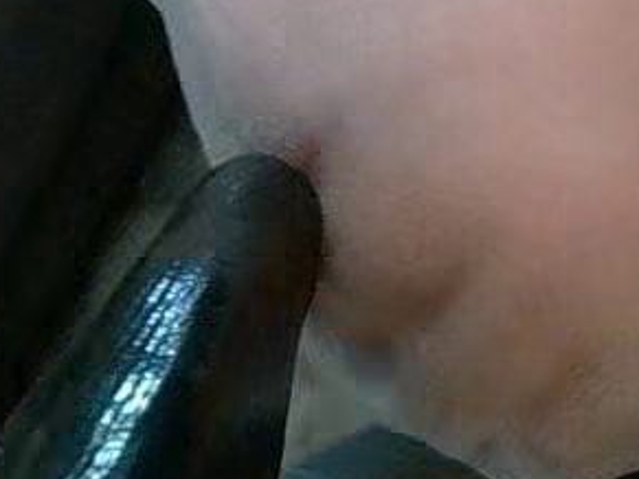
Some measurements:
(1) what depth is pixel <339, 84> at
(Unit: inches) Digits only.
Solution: 3.6
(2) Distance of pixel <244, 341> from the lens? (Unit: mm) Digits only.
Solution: 73
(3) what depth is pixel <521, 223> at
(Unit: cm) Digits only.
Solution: 8.3
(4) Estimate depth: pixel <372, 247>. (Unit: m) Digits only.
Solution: 0.090
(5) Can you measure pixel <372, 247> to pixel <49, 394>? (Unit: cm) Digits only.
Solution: 3.5
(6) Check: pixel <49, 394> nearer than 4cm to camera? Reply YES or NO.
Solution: NO
